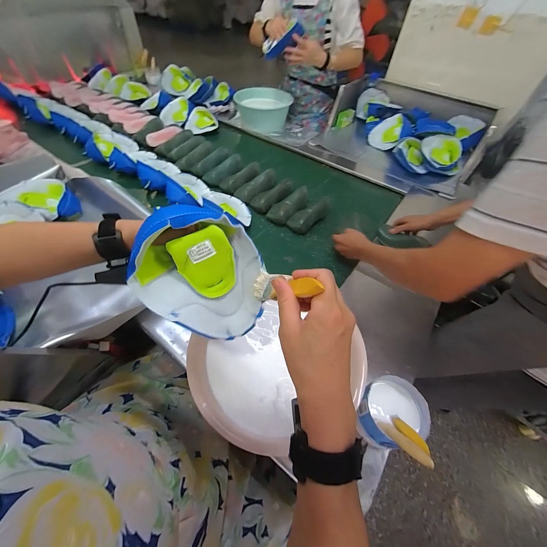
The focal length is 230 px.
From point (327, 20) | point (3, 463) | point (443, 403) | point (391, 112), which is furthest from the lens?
point (391, 112)

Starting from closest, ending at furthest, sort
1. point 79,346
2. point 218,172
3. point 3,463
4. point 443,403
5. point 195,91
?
point 3,463
point 79,346
point 443,403
point 218,172
point 195,91

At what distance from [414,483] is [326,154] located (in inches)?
61.41

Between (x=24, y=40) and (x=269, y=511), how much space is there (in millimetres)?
2334

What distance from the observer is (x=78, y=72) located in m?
1.55

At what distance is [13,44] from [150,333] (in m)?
1.91

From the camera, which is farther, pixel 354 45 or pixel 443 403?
pixel 354 45

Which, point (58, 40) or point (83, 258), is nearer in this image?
point (83, 258)

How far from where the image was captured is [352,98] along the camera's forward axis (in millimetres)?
1341

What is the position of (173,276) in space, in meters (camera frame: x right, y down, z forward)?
(-0.138, 0.004, 0.325)

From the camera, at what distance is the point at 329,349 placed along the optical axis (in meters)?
0.20

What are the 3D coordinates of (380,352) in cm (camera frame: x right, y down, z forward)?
(24.9, 18.4, 54.8)

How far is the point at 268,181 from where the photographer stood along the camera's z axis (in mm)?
973

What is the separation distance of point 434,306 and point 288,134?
113.0 centimetres

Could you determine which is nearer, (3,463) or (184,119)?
(3,463)

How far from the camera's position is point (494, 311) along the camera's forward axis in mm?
486

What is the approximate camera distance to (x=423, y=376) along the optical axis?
646 millimetres

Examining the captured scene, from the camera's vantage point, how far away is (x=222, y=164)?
0.98 metres

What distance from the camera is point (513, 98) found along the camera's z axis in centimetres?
111.7

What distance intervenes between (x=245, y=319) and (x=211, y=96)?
5.309 ft

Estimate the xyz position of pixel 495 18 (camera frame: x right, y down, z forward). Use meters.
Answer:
(0.977, -1.125, 1.034)

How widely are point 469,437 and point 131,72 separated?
3014 mm

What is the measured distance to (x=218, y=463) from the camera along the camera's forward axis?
41.7cm
